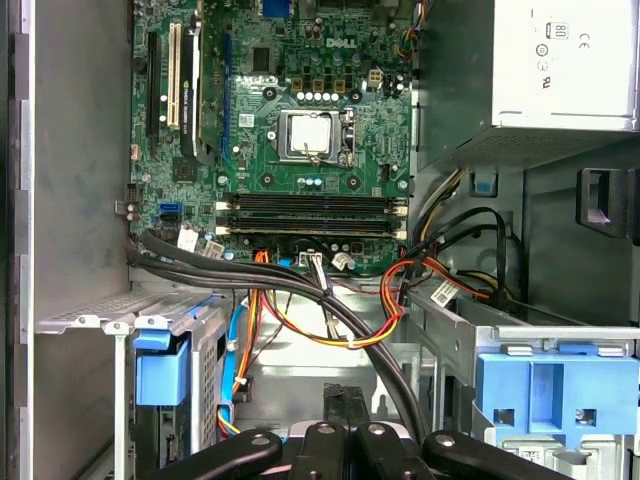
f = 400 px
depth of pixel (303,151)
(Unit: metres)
~0.340 meters

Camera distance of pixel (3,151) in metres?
~0.187 meters

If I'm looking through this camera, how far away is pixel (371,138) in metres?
~0.346 meters

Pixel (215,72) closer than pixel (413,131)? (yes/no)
Yes

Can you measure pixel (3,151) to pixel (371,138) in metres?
~0.257 meters

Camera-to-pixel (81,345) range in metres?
~0.280 meters

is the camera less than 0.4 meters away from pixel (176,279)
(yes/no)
Yes

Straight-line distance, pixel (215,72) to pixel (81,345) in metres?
~0.224 meters

